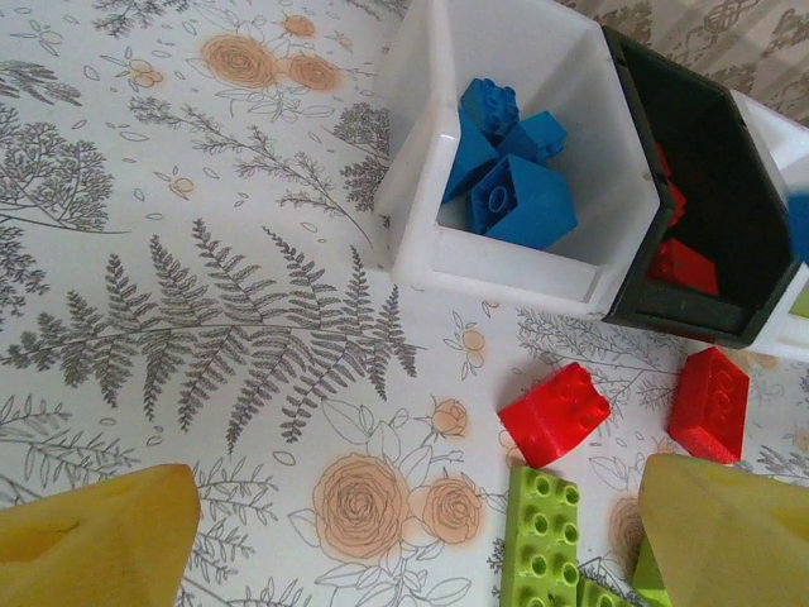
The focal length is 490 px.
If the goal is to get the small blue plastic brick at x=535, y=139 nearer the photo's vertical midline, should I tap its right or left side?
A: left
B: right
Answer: B: right
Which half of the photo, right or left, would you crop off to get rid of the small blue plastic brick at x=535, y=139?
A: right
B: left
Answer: A: right
